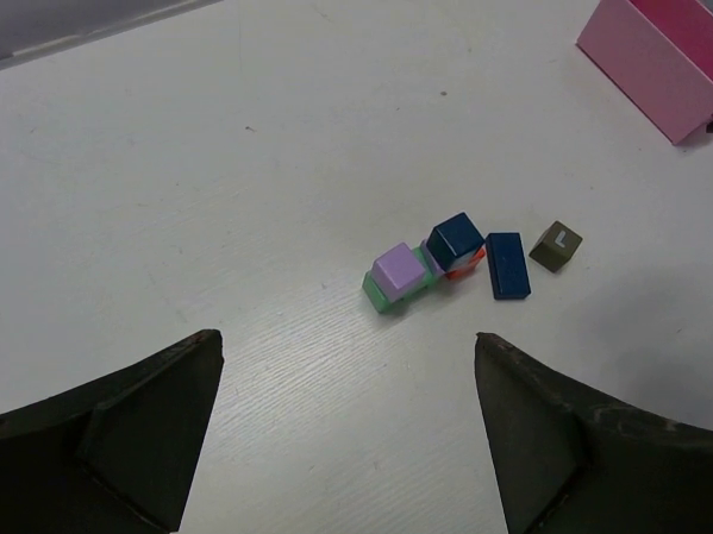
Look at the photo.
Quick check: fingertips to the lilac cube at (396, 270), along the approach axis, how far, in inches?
~6.0 in
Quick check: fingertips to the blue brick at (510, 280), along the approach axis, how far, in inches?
~7.3 in
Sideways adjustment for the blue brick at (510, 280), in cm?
Right: 13.3 cm
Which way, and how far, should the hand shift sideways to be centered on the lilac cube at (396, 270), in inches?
Right: 1.2 in
